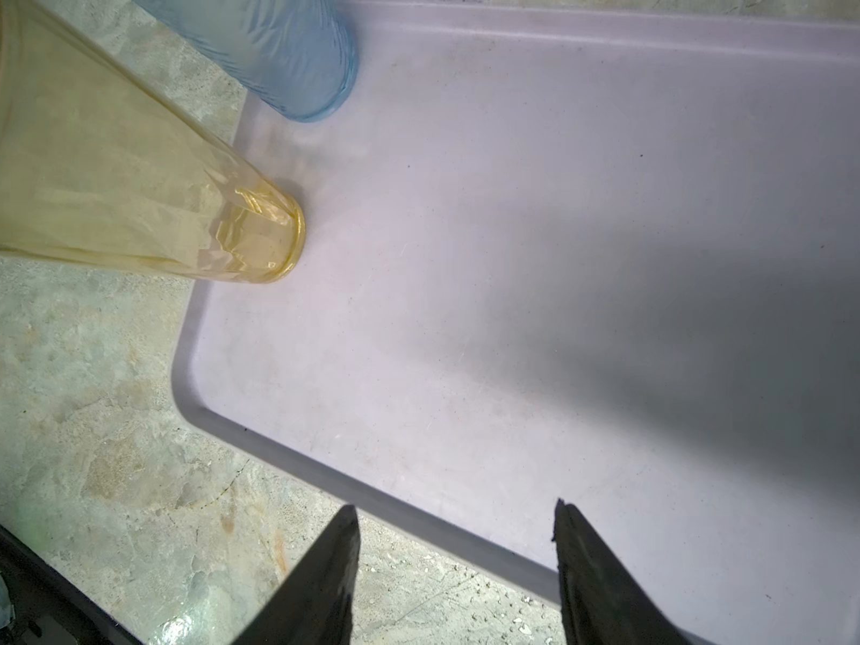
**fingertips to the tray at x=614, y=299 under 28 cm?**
Yes

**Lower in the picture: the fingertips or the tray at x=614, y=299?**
The fingertips

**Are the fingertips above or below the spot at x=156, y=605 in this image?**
Above

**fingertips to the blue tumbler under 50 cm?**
Yes

